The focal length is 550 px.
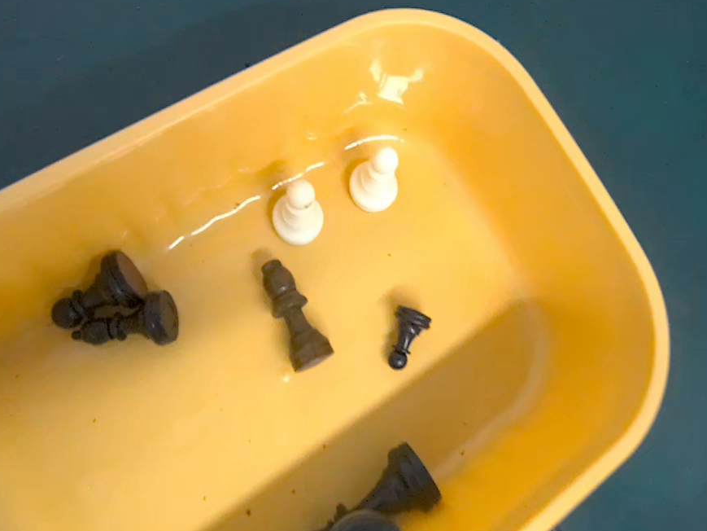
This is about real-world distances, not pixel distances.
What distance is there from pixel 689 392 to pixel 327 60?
211 millimetres

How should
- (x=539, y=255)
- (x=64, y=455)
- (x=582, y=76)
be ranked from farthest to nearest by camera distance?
(x=582, y=76), (x=539, y=255), (x=64, y=455)

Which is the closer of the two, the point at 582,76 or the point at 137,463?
the point at 137,463

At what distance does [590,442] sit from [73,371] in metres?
0.187

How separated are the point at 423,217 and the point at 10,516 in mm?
188

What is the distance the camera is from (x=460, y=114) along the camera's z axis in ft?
0.730

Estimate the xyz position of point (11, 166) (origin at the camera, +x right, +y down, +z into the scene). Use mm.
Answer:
(-134, -36, 224)

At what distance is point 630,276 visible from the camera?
0.184 meters

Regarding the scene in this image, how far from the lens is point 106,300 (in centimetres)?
20.2

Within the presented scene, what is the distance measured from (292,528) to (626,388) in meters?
0.131

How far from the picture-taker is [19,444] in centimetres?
19.8

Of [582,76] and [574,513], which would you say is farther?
[582,76]

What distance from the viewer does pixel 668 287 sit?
25.6 centimetres

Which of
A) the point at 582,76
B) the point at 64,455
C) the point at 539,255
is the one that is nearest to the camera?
the point at 64,455

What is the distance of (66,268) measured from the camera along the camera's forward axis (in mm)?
195

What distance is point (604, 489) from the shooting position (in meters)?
0.229

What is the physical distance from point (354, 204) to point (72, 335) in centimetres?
12.0

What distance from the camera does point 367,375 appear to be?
22.2 cm

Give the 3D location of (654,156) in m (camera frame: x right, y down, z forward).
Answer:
(0.152, -0.051, 0.272)

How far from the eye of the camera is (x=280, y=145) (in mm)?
211

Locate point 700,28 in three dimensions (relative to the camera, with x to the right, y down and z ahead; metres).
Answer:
(0.188, -0.120, 0.296)

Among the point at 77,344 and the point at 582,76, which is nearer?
the point at 77,344

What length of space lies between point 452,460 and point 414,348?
4.5cm
